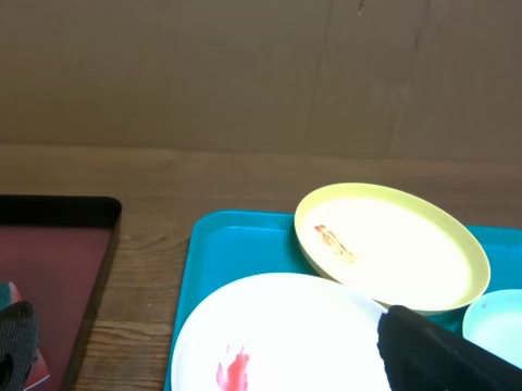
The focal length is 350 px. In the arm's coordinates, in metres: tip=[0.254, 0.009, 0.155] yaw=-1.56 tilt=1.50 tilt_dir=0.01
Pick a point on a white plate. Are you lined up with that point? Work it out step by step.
White plate: at (285, 330)
Where the gripper would land if it went straight down: below the image
Error right in the image ≈ 0.069 m
Error up in the image ≈ 0.128 m
Image right, in the arm's axes = (cos(yaw), sin(yaw)) = (cos(-1.56), sin(-1.56)) = (0.011, -1.000)
Image up, in the arm's axes = (-sin(yaw), cos(yaw)) = (1.000, 0.011)
Move = error right · image right + error up · image up = 0.069 · (0.011, -1.000) + 0.128 · (1.000, 0.011) = (0.129, -0.068) m
New position = tip + move = (0.254, 0.009) + (0.129, -0.068) = (0.383, -0.059) m
Distance to move = √(0.129² + (-0.068)²) = 0.146 m
Lined up (within 0.02 m)? 0.146 ≥ 0.02, so no
